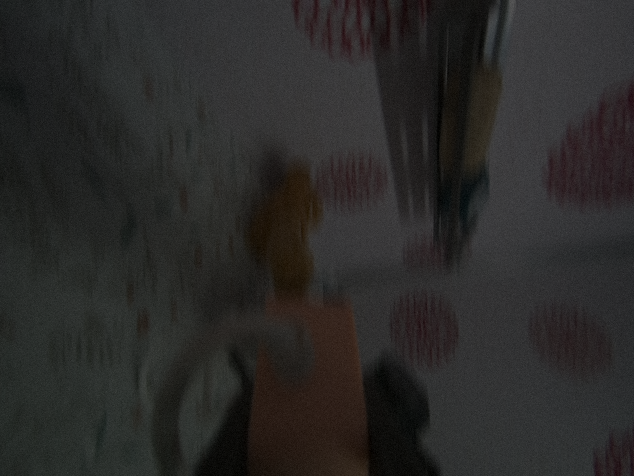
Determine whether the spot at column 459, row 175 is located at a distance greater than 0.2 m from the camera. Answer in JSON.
{"result": true}

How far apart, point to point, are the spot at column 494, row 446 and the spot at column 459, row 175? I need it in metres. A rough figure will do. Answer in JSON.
{"result_m": 0.70}

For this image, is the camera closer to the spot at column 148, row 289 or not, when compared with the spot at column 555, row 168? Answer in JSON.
{"result": true}

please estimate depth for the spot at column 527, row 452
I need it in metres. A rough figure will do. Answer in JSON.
{"result_m": 0.67}

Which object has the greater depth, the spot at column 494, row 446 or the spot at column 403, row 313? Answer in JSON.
{"result": "spot at column 403, row 313"}

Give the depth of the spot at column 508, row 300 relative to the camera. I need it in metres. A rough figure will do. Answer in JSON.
{"result_m": 0.84}

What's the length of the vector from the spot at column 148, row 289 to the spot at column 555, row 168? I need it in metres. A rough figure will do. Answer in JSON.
{"result_m": 0.76}

